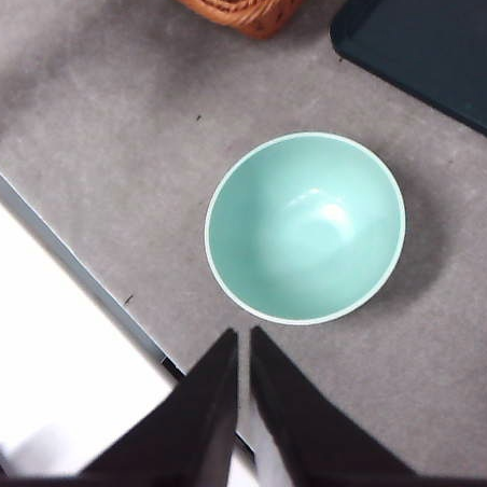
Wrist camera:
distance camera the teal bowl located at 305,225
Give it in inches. It's 13.6 in away.
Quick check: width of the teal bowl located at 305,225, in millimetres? My estimate is 127 mm.
